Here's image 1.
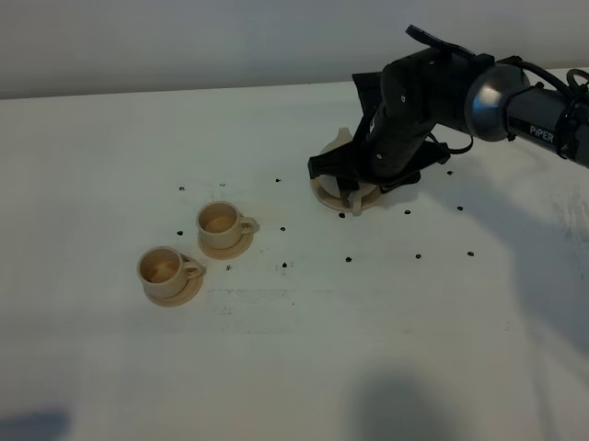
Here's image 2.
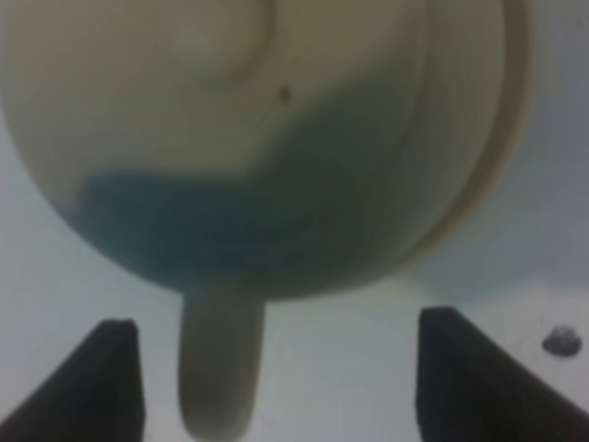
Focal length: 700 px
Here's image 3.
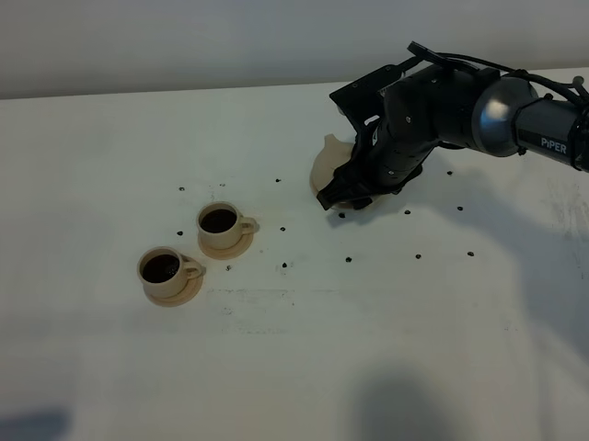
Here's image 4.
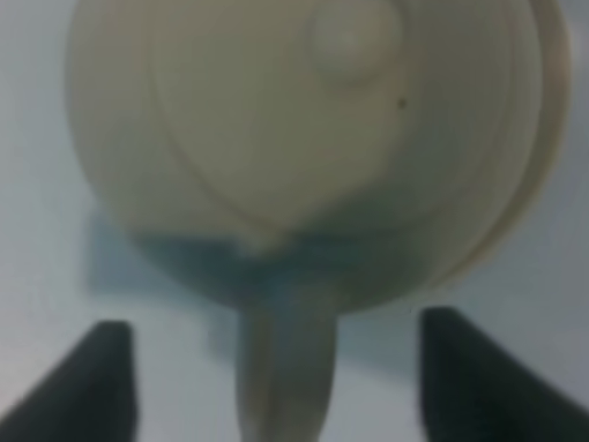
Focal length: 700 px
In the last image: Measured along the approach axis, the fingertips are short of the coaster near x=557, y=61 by 0.066 m.
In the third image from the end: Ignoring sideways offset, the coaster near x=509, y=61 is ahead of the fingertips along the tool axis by 0.047 m.
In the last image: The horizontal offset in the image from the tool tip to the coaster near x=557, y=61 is 0.074 m right.
